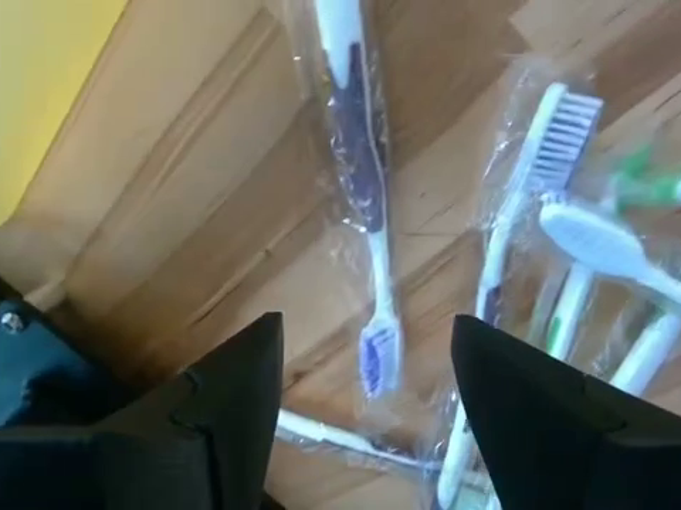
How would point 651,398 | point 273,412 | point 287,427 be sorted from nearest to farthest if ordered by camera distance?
point 273,412, point 651,398, point 287,427

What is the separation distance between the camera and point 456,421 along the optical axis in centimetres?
17.8

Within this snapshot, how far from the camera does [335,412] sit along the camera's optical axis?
20.3 centimetres

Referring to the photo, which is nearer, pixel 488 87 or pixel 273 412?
pixel 273 412

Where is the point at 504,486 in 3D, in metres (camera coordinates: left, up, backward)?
(-0.029, -0.041, -0.080)

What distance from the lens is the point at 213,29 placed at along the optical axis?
0.143 m

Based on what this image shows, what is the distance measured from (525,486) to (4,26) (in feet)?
0.479

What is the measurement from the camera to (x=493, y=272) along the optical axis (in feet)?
0.498

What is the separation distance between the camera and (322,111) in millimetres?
149

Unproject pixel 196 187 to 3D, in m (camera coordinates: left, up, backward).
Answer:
(0.053, 0.025, -0.166)

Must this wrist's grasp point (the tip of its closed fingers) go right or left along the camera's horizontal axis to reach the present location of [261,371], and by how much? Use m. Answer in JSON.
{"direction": "left", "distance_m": 0.020}

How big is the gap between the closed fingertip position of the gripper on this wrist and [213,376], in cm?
4.6

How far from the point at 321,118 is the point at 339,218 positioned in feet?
0.116

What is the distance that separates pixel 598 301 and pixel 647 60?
0.238ft

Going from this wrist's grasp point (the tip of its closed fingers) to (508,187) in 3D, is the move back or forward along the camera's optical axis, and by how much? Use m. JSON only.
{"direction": "forward", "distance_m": 0.031}

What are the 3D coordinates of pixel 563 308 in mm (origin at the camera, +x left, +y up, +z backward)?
(-73, -17, -152)

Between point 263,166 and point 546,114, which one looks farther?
point 263,166

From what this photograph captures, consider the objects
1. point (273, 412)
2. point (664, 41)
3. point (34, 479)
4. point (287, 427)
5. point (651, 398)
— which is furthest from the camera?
point (287, 427)

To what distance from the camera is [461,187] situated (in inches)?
6.05

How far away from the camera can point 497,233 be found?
14.6cm

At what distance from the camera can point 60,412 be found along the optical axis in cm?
18.9

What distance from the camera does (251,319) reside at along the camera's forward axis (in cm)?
18.8

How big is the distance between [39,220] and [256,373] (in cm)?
15.3

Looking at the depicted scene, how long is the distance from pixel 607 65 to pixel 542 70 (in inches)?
0.69

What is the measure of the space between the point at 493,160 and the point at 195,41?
102 millimetres

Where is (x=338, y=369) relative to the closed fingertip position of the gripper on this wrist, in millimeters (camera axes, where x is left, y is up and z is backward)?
(7, -28, -83)
